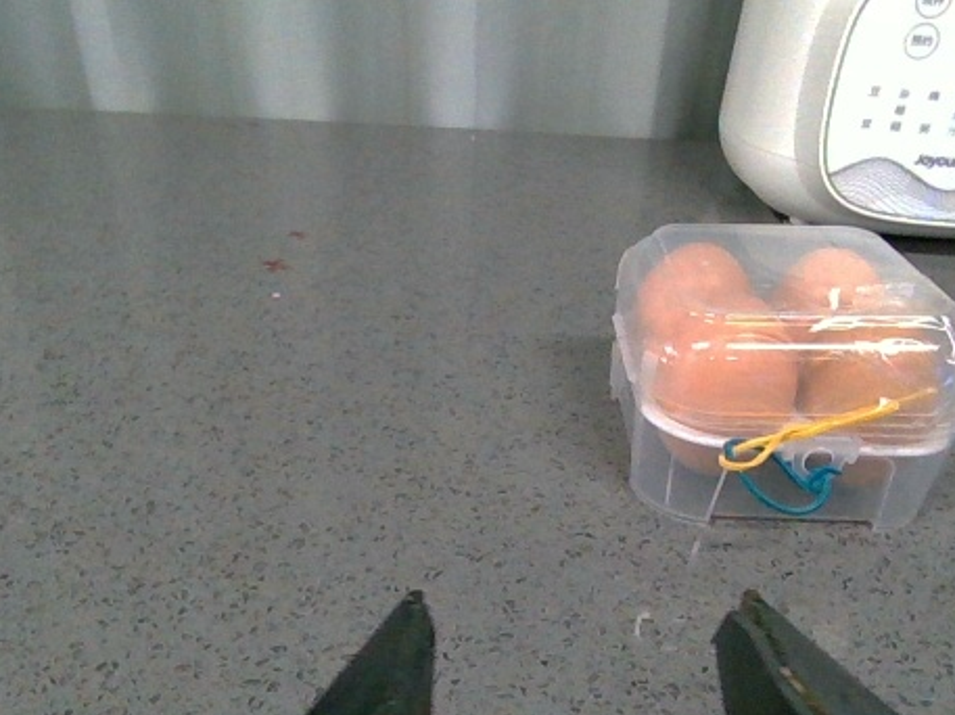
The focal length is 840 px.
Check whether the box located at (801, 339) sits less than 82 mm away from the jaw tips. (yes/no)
no
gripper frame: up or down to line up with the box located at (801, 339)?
down
